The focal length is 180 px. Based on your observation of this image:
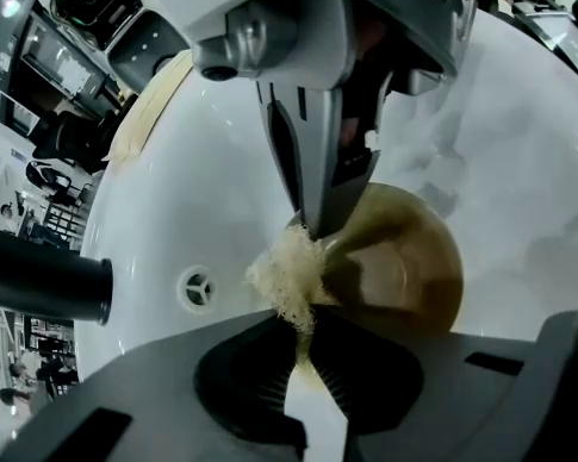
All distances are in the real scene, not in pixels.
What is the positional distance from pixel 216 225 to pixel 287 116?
0.294 ft

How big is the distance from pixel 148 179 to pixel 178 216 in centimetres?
4.2

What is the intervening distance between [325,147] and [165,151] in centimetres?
13.1

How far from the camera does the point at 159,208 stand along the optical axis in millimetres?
103

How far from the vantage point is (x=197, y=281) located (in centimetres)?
10.0

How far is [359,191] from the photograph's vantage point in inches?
3.31

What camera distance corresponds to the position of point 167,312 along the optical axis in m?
0.084

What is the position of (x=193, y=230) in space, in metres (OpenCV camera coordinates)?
(-0.062, 0.000, 0.112)

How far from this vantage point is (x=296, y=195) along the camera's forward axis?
0.124 metres

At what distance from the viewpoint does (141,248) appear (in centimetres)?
9.1

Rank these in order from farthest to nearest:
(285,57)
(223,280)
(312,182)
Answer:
(223,280) > (312,182) > (285,57)

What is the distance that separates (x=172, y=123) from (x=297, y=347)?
7.76 inches

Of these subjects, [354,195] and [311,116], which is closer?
[311,116]

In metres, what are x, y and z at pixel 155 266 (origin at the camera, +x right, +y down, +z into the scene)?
(-0.076, 0.020, 0.090)

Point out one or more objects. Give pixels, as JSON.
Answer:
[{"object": "brown bowl", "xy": [408, 270]}]

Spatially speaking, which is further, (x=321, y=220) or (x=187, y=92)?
(x=187, y=92)

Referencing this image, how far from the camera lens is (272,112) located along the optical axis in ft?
0.292

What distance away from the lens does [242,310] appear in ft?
0.383
